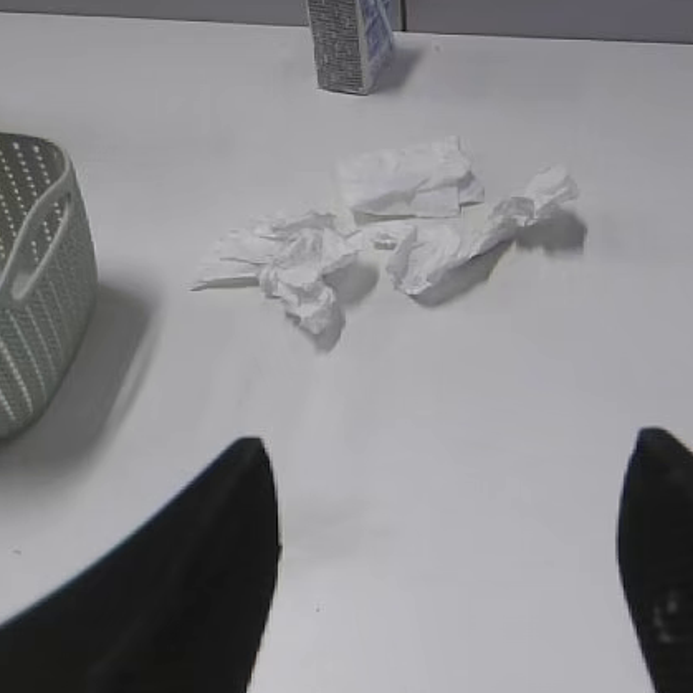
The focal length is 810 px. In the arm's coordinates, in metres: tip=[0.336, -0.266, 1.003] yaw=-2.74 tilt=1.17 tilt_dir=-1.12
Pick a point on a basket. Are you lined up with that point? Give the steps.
Basket: at (19, 348)
Spot straight below the gripper: below the image
Gap right in the image ~ -0.210 m
Gap up in the image ~ 0.186 m
Image right, in the arm's axes = (cos(yaw), sin(yaw)) = (cos(-2.74), sin(-2.74)) = (-0.920, -0.391)
Image up, in the arm's axes = (-sin(yaw), cos(yaw)) = (0.391, -0.920)
Move = gap right * image right + gap up * image up = -0.210 * (-0.920, -0.391) + 0.186 * (0.391, -0.920) = (0.266, -0.089) m
New position = tip + move = (0.336, -0.266) + (0.266, -0.089) = (0.602, -0.355) m
Length of the move = sqrt(0.266**2 + (-0.089)**2) = 0.280 m
Lined up (within 0.02 m)? 0.280 >= 0.02, so no
